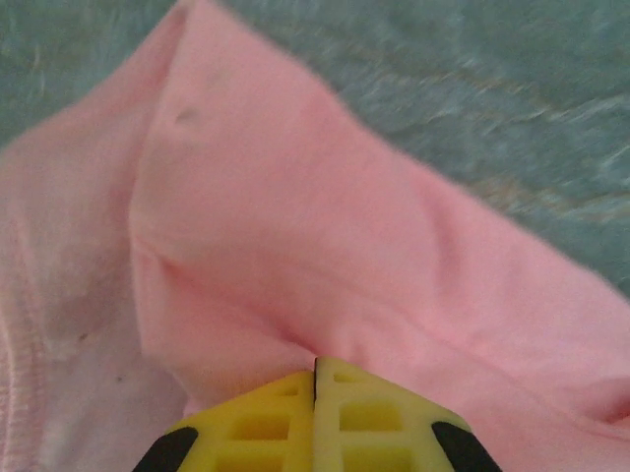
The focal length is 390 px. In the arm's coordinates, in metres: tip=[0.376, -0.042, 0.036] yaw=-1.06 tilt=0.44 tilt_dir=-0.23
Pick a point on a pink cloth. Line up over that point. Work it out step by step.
Pink cloth: pixel (211, 230)
Going straight down, the gripper lands at: (300, 355)
Error right in the image ≈ -0.021 m
Error up in the image ≈ 0.036 m
Image right, in the arm's axes = (cos(yaw), sin(yaw)) = (cos(-1.06), sin(-1.06)) = (0.489, -0.872)
Image up, in the arm's axes = (-sin(yaw), cos(yaw)) = (0.872, 0.489)
Move = error right × image right + error up × image up = -0.021 × (0.489, -0.872) + 0.036 × (0.872, 0.489) = (0.021, 0.036) m
Goal = tip + move = (0.376, -0.042) + (0.021, 0.036) = (0.397, -0.006) m
Distance to move = √(0.021² + 0.036²) = 0.042 m
Lined up already (within 0.02 m)? 0.042 ≥ 0.02, so no
